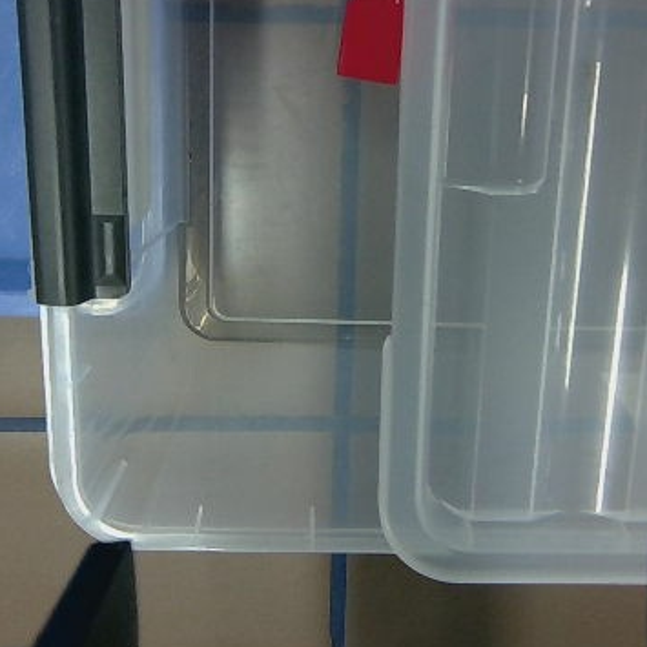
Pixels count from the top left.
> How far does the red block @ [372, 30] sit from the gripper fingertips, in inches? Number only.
11.9
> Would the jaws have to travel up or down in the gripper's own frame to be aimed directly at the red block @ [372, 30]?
up
